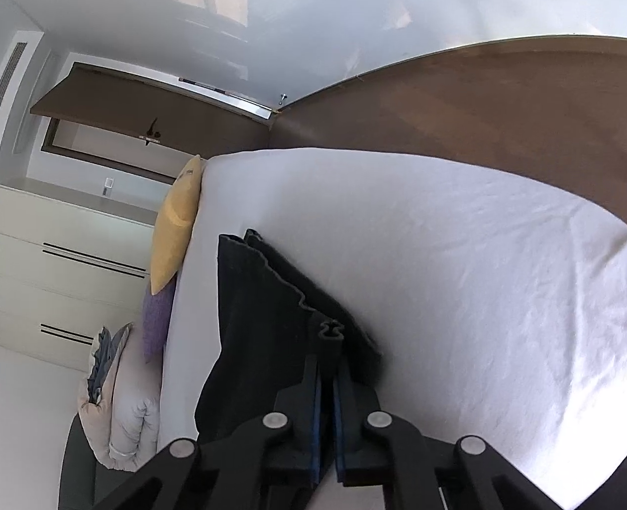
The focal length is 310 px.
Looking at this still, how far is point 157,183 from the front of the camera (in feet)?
8.275

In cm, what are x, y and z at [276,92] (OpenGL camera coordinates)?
(-26.4, 115.2, -195.6)

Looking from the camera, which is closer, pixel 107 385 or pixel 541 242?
pixel 541 242

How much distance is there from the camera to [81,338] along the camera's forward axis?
6.852 ft

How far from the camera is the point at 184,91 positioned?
203.7 cm

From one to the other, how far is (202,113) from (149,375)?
196.8cm

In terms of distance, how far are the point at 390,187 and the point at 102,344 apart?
161.9cm

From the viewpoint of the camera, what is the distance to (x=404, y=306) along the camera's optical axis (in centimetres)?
12.0

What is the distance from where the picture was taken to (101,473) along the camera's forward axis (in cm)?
119.1

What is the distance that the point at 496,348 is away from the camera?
0.270 ft

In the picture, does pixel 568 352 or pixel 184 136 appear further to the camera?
pixel 184 136

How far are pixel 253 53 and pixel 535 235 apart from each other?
5.933 ft

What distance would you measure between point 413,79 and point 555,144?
679 mm

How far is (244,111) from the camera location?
2334 mm

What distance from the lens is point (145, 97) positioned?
1.904m

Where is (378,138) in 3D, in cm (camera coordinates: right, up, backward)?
(24.9, 45.2, -111.2)

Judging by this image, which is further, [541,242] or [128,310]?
[128,310]

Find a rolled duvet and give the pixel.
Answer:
[121, 406]

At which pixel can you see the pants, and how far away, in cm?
(270,312), 16.8 cm
